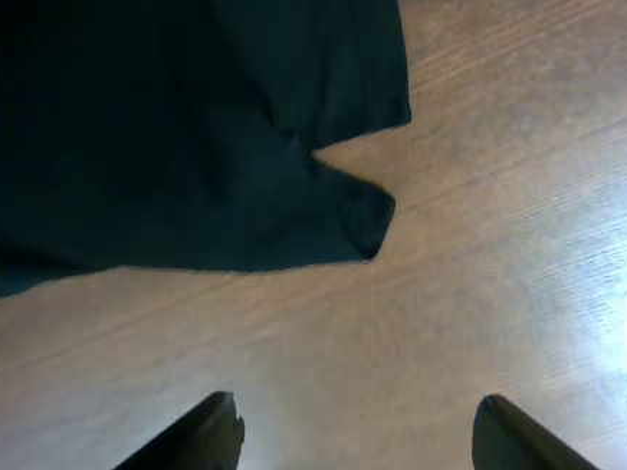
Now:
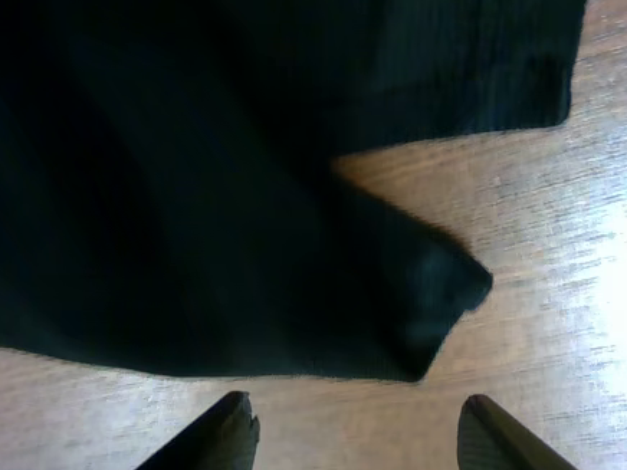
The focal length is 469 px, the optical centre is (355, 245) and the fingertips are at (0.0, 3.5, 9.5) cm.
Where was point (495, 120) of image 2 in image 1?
[380, 125]
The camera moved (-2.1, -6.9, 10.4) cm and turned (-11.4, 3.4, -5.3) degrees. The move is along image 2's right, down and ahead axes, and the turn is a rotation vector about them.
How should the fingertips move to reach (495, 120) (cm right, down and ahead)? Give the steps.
In image 1: (380, 125)
Lens distortion: small
Corrected for the turn = (380, 125) rotated by (11.4, -3.4, 5.3) degrees = (369, 21)
Disparity in x = 369 - 495 = -126 px
Pixels from centre = 369 - 355 = 14 px
Depth = (focal length × move right - pixels from centre × move ahead) / disparity = (469 × (-2.1) - 14 × 10.4) / (-126) = (-984.9 - 145.6) / (-126) = -1130.5 / (-126) = 9.0 cm
Right of the camera = (x - centre x) × depth / focal length = (495 - 355) × 9.0 / 469 = 2.7 cm
Down from the camera = (y - centre y) × depth / focal length = (120 - 245) × 9.0 / 469 = -2.4 cm
Offset = (right, down, depth) - fingertips = (2.7, -2.4, 9.0) - (0.0, 3.5, 9.5) = (2.7, -5.9, -0.5) cm
Between the fingers? no
